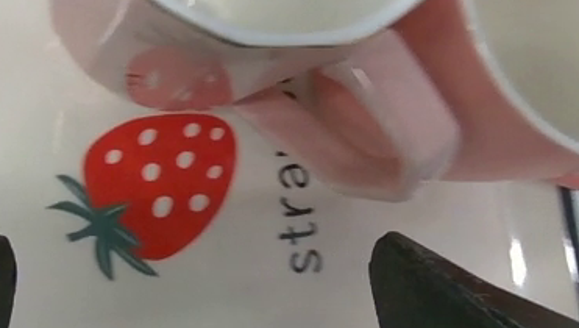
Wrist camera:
(1) depth check: point x=108, y=327 beyond point x=483, y=67?
Solution: yep
(2) Let me know the depth of point x=114, y=275. I need it in cm. Number only.
Solution: 21.2
(3) Estimate the distance that separates point x=473, y=185 and point x=483, y=67. I need it in cm. Number only.
Solution: 12.6
(4) In three-dimensional space, how far apart are point x=114, y=275 and point x=108, y=327? I need it in cm. Number only.
Solution: 1.6
(5) distance camera point x=230, y=178
I need it in cm. Number only.
Solution: 23.1
(6) How much distance separates the camera from point x=83, y=313? I need it in cm. Number only.
Solution: 20.7
(7) Give the depth of point x=473, y=185 relative to the camera. I need it in cm. Number only.
Solution: 26.6
(8) Depth of point x=261, y=250 from the viewer? I need it in cm. Number only.
Solution: 23.2
